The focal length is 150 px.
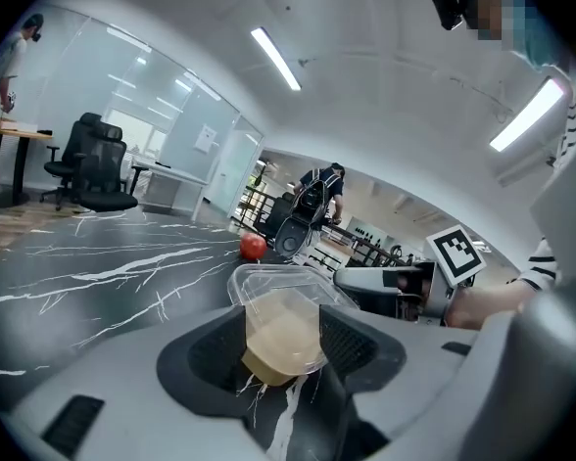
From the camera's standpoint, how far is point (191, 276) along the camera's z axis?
0.251 m

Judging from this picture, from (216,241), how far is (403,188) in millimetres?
3086

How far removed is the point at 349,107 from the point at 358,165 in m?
1.507

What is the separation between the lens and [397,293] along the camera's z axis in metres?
0.144

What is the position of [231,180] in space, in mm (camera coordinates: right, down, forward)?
(-1496, -1341, 3711)

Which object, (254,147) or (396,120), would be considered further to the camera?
(254,147)

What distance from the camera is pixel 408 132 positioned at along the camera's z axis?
2154 mm

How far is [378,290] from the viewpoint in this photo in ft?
0.510

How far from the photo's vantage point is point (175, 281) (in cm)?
21.8

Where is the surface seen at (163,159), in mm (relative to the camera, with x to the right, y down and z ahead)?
(-2107, -1231, 1931)

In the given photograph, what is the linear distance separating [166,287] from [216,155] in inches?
132.13

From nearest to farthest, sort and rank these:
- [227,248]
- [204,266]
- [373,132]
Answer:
[204,266], [227,248], [373,132]

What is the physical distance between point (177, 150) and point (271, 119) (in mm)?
2465

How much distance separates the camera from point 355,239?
2.367 m

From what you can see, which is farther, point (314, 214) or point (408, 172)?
point (408, 172)

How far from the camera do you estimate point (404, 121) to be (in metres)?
2.163

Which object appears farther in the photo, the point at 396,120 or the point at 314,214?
the point at 396,120

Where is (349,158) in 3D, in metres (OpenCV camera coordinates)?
(1.245, -1.484, 2.741)

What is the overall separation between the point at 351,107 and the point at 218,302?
4.078 metres

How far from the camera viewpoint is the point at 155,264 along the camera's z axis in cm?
22.1

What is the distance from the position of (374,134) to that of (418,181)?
4.188ft

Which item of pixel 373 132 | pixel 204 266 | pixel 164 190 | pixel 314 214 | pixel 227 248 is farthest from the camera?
pixel 373 132

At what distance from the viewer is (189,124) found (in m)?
2.006
